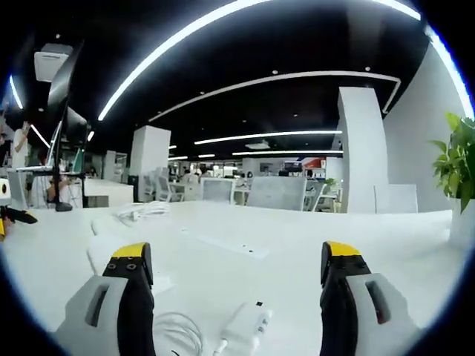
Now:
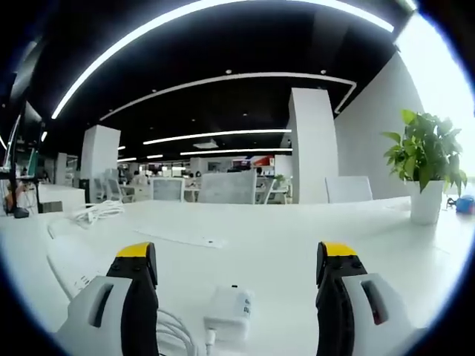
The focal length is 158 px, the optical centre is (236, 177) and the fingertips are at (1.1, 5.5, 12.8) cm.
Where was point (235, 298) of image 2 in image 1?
[255, 316]
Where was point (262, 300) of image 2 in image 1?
[281, 321]
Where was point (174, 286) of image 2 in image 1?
[206, 293]
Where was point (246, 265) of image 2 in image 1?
[279, 280]
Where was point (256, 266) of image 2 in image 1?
[288, 283]
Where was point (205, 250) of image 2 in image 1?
[243, 259]
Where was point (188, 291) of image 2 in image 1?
[216, 299]
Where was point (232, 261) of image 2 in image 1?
[267, 274]
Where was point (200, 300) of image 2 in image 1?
[225, 311]
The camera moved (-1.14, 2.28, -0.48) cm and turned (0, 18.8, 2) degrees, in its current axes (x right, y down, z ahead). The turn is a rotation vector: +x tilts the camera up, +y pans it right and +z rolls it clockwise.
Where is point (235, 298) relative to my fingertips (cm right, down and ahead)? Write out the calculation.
In image 1: (255, 316)
Lens distortion: too large to triangulate
Estimated depth ≈ 10.5 cm
Right of the camera ≈ -0.1 cm
Down from the camera ≈ 10.3 cm
From the fingertips = (right, down, depth) − fingertips = (-0.1, 10.3, 10.5) − (1.1, 5.5, 12.8) = (-1.2, 4.8, -2.3) cm
Is that point where the fingertips would close? no
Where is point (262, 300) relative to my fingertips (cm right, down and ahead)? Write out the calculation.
In image 1: (281, 321)
Lens distortion: too large to triangulate
Estimated depth ≈ 13.7 cm
Right of the camera ≈ 2.9 cm
Down from the camera ≈ 14.0 cm
From the fingertips = (right, down, depth) − fingertips = (2.9, 14.0, 13.7) − (1.1, 5.5, 12.8) = (1.8, 8.5, 0.9) cm
Is that point where the fingertips would close? no
